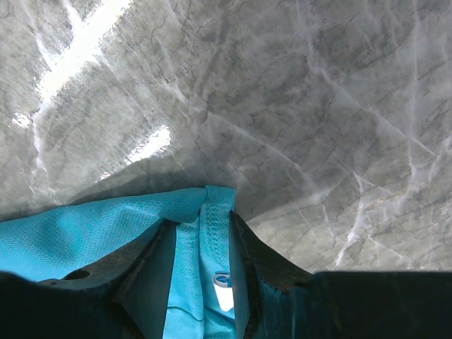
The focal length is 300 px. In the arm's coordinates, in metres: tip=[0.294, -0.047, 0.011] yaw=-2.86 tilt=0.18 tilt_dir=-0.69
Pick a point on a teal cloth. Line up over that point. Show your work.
Teal cloth: pixel (46, 245)
Spot straight below the gripper: (201, 220)
Offset right in the image: about -0.079 m
Offset up in the image: about -0.013 m
Image right, in the arm's axes = (cos(yaw), sin(yaw)) = (cos(-2.86), sin(-2.86)) = (-0.961, -0.278)
Image up, in the arm's axes = (-sin(yaw), cos(yaw)) = (0.278, -0.961)
Move = offset right * image right + offset up * image up = -0.079 * (-0.961, -0.278) + (-0.013) * (0.278, -0.961) = (0.072, 0.034) m
New position = tip + move = (0.294, -0.047) + (0.072, 0.034) = (0.366, -0.013) m
Distance to move = sqrt(0.072^2 + 0.034^2) = 0.080 m
Already lined up (within 0.02 m)? 0.080 >= 0.02, so no
